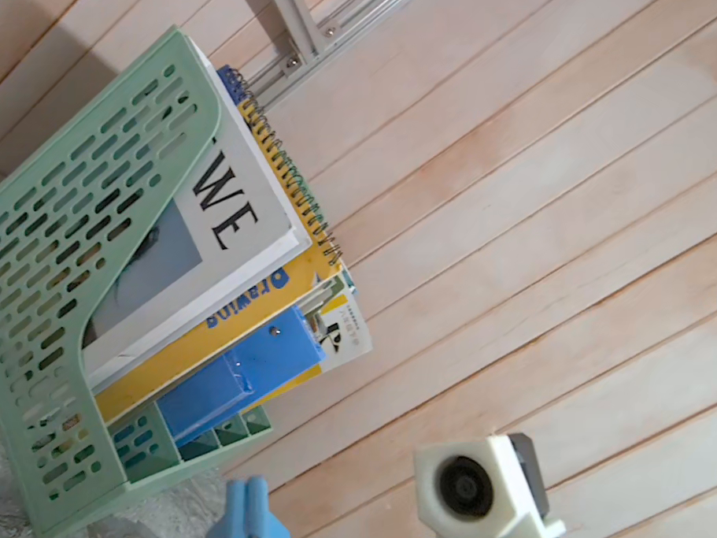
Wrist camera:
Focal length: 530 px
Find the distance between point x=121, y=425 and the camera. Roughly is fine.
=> 42 cm.
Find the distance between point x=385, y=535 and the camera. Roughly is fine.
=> 65 cm.
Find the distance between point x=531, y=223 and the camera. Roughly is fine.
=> 67 cm.
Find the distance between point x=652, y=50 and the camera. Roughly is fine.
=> 68 cm.
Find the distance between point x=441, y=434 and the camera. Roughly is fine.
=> 66 cm.
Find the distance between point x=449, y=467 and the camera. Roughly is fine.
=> 21 cm.
